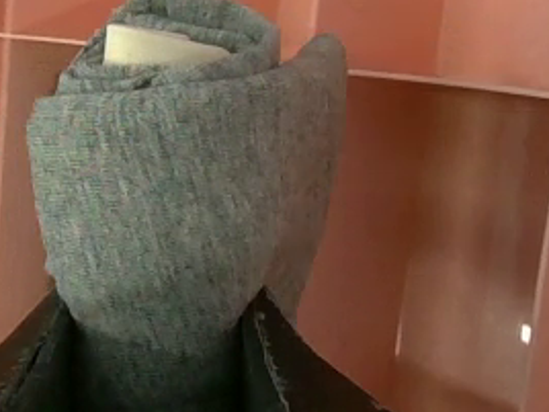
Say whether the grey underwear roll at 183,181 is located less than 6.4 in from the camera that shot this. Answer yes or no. yes
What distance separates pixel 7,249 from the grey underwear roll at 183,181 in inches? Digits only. 6.6
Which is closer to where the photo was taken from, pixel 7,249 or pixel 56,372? pixel 56,372
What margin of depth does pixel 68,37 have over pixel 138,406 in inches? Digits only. 5.2
